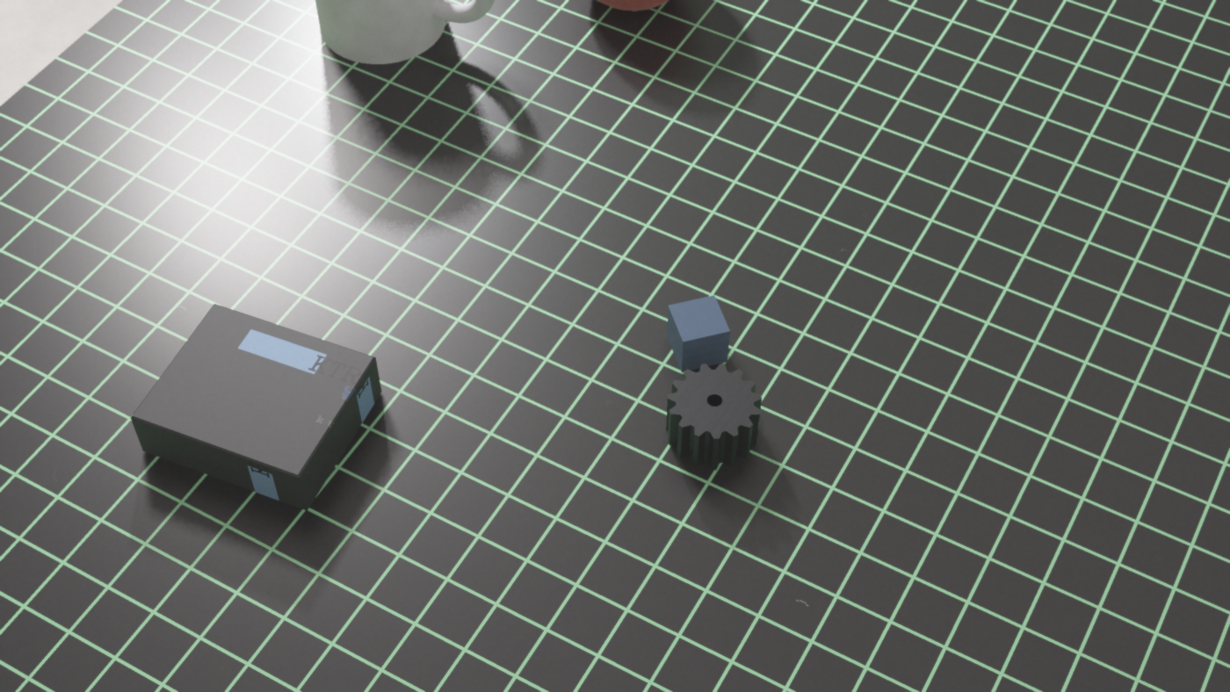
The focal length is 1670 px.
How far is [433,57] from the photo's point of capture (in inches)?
35.51

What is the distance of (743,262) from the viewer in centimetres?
81.0

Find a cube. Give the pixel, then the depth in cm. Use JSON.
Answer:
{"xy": [698, 333], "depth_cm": 75.3}

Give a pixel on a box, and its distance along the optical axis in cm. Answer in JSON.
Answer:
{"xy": [258, 406], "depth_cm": 72.1}

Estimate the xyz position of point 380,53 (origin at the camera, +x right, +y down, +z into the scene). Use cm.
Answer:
(-12.5, -15.7, 89.3)

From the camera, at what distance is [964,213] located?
830 millimetres

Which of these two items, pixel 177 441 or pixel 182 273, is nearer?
pixel 177 441

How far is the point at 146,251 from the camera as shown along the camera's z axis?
81.3cm

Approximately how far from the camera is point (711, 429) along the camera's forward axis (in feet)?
2.353

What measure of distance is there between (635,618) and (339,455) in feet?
0.499

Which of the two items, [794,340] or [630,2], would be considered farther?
[630,2]

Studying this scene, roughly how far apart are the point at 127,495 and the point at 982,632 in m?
0.368

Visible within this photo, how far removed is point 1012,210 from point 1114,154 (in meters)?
0.070

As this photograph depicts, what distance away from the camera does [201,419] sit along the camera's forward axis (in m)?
0.717

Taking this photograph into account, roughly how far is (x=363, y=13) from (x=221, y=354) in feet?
0.740

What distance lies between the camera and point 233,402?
2.370 feet

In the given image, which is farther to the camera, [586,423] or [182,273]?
[182,273]

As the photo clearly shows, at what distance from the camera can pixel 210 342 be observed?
2.439 ft

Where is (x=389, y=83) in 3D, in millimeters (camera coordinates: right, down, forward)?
(-120, -140, 889)
